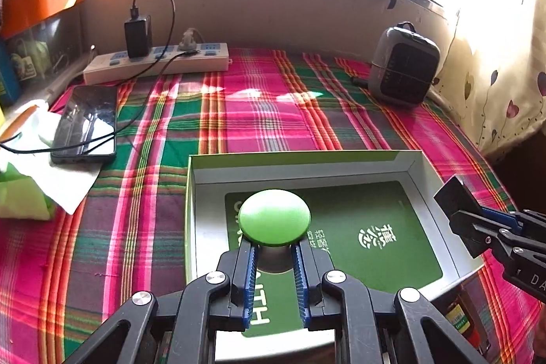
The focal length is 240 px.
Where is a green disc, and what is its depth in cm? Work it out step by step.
Pixel: (273, 217)
Endpoints: (238, 218), (310, 218)
Size in pixels = 310 − 238 = 72 px
Actual size ≈ 3.3 cm
Distance from the camera = focal length × actual size ÷ size in pixels = 240 × 3.3 ÷ 72 = 11.0 cm
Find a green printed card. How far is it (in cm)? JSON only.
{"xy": [369, 227], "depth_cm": 20.1}
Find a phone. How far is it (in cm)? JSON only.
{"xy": [88, 117], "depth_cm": 22.0}
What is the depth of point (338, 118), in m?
0.316
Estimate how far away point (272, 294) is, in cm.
15.2
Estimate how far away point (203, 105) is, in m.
0.284
